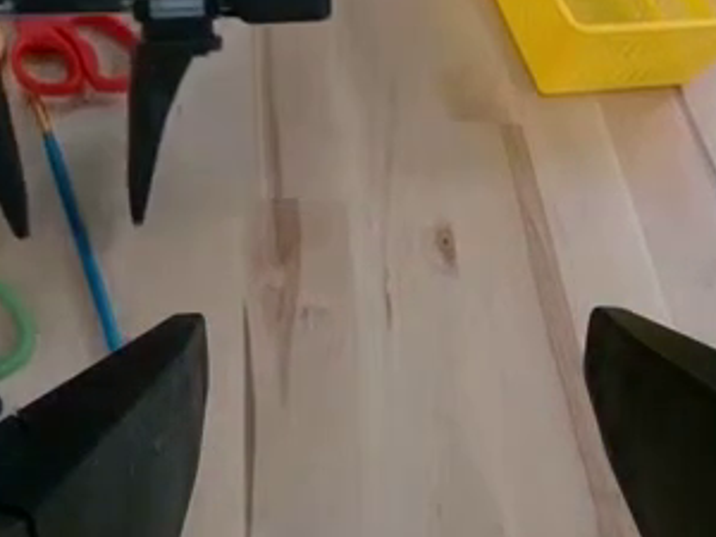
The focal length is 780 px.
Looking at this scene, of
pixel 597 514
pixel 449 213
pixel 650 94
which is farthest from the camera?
pixel 650 94

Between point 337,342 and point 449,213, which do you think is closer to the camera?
point 337,342

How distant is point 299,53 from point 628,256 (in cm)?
17.8

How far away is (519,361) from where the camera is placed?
0.307m

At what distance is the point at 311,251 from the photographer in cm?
31.6

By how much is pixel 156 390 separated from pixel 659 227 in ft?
1.028

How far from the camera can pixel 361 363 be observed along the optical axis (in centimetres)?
29.5

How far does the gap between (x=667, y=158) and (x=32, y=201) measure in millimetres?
288

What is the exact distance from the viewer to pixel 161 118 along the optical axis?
275 millimetres

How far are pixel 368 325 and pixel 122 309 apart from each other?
93 millimetres

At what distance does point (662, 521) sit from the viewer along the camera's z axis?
0.321 ft

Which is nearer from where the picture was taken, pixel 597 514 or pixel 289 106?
pixel 597 514

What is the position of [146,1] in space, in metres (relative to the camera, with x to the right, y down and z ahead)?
(-0.072, -0.091, 0.258)

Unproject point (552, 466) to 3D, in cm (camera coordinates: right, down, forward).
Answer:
(7.0, 7.1, 28.7)

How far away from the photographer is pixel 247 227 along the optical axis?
317 mm

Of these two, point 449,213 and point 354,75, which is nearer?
point 449,213

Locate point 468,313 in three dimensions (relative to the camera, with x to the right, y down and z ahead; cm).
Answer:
(4.4, 1.8, 31.4)

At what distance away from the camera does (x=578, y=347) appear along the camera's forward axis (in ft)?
1.030

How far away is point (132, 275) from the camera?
298mm

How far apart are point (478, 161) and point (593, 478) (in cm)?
14.5

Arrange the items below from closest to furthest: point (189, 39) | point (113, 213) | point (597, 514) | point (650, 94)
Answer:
1. point (189, 39)
2. point (597, 514)
3. point (113, 213)
4. point (650, 94)

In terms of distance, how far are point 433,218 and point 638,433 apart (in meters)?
0.236

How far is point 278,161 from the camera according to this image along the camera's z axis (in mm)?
336
